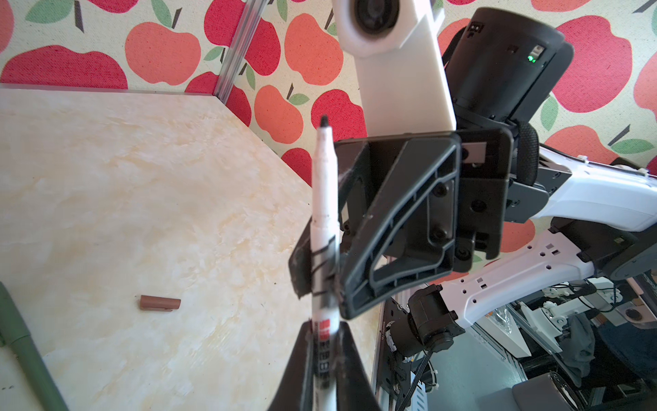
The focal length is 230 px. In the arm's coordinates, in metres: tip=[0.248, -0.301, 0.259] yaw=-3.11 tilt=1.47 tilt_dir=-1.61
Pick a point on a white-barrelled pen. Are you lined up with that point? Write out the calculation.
White-barrelled pen: pixel (325, 238)
Where the gripper would land if it went straight down: (324, 331)
Error right in the picture ≈ -0.022 m
Error up in the picture ≈ 0.010 m
Picture right, in the arm's axes = (cos(yaw), sin(yaw)) = (cos(-3.11), sin(-3.11)) = (-1.000, -0.032)
Picture up, in the arm's axes = (-sin(yaw), cos(yaw)) = (0.032, -1.000)
Move = error right × picture right + error up × picture up = -0.022 × (-1.000, -0.032) + 0.010 × (0.032, -1.000) = (0.022, -0.009) m
New position = tip + move = (0.248, -0.301) + (0.022, -0.009) = (0.270, -0.310) m
Distance to move = √(0.022² + (-0.009)²) = 0.024 m
Lined up (within 0.02 m)? 0.024 ≥ 0.02, so no
